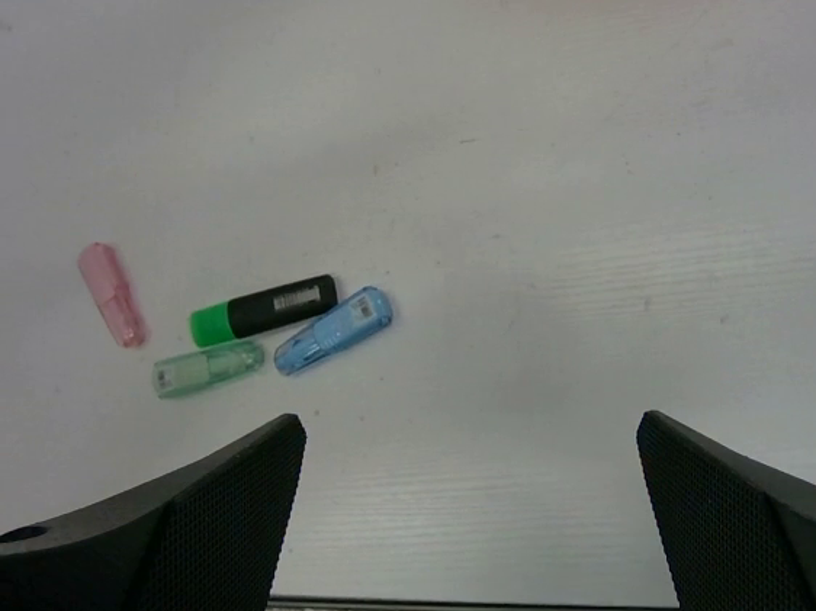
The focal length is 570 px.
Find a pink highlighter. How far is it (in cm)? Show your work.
Location: (98, 263)
Endpoints: (96, 303), (129, 288)
Size in pixels = sqrt((129 - 96)^2 + (303 - 288)^2) = 36 px
Actual size ≈ 2.5 cm
Distance from the camera = focal length * actual size / size in pixels = 570 * 2.5 / 36 = 39.6 cm
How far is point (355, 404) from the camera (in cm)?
35.8
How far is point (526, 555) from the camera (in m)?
0.32
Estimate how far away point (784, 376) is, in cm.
28.7
